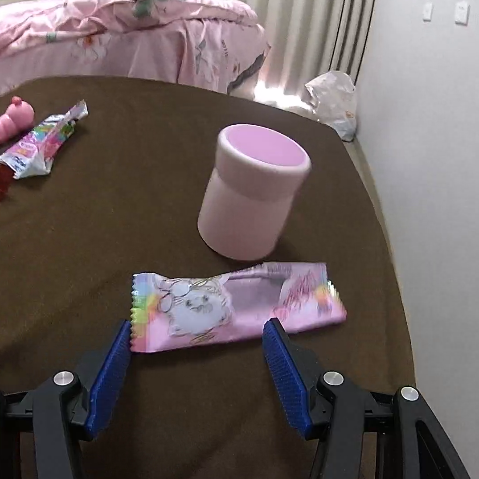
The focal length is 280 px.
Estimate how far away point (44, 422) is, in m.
0.052
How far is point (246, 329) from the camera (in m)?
0.123
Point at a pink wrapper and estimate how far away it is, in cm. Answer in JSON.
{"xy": [233, 309], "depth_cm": 12.4}
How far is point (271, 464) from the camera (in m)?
0.091
